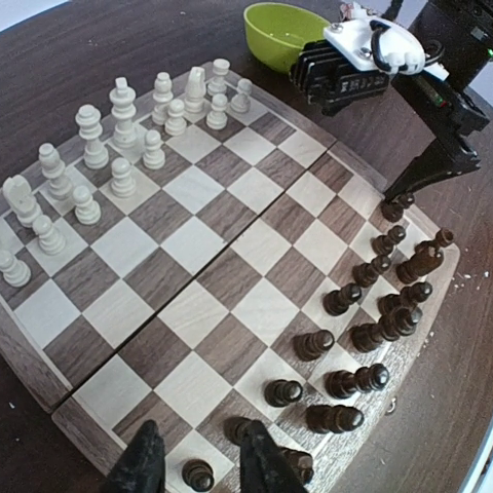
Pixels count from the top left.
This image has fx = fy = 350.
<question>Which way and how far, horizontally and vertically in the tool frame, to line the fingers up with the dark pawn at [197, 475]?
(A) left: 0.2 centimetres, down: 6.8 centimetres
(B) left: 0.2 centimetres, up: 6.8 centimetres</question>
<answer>(A)</answer>
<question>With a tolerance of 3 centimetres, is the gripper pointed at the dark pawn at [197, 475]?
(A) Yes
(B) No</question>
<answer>(B)</answer>
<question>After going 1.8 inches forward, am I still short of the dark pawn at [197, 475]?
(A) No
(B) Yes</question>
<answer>(A)</answer>
